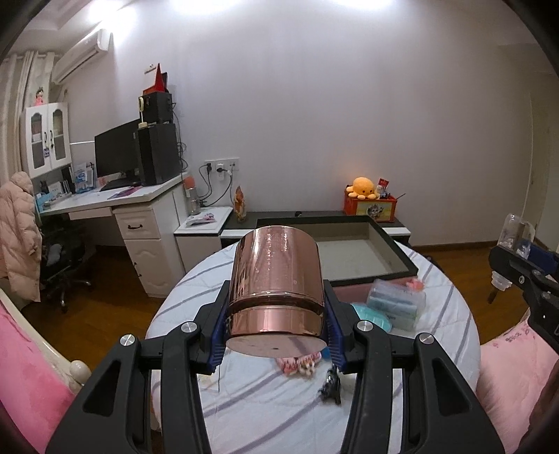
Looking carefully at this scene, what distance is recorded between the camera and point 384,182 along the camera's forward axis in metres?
1.370

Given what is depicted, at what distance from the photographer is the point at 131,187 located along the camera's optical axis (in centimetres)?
117.6

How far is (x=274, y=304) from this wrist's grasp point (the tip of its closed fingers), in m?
0.056

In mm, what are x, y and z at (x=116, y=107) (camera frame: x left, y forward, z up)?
(1310, 1201, 1012)

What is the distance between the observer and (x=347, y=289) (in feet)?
1.003

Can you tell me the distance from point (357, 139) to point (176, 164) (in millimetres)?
1233

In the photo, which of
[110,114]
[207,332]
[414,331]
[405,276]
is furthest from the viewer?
[110,114]

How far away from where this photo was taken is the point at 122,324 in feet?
3.377

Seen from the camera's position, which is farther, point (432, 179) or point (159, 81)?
point (432, 179)

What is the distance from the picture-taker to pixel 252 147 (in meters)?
1.353

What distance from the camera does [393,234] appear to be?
45.82 inches

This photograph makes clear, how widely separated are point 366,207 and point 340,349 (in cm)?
134.1

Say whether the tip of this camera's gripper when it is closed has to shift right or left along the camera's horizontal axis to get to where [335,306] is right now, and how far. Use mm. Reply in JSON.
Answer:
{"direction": "right", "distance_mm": 26}

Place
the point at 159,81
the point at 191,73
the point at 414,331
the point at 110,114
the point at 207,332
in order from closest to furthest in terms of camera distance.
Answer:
the point at 207,332
the point at 414,331
the point at 159,81
the point at 191,73
the point at 110,114

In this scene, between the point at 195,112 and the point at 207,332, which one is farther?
the point at 195,112

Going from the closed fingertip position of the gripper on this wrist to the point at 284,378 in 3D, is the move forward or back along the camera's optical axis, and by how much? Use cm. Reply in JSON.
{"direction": "forward", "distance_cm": 8.3}

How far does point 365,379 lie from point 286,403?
20.3 centimetres

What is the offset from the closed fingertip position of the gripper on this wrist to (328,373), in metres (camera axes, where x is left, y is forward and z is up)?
(-0.066, 0.083, -0.140)

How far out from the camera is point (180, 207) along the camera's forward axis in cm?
131.7

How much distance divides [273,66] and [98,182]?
1.749 metres

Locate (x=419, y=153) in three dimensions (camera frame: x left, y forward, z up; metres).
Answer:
(-1.095, 1.281, 0.580)

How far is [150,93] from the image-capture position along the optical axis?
0.939m

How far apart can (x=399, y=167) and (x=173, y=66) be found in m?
1.810

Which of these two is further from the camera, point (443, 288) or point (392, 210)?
point (392, 210)

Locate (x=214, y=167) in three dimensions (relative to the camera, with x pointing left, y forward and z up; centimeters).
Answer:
(41.3, 140.9, 43.5)

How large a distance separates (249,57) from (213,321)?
1.539 meters

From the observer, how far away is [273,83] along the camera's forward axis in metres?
1.159
